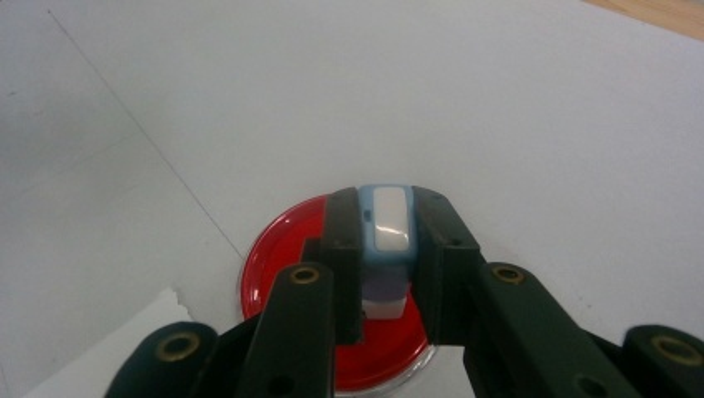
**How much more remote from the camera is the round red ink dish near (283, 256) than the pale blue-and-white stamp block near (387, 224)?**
5.2 cm

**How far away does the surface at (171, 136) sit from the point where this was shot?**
20.3 cm

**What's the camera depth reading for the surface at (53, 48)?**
26.1 cm

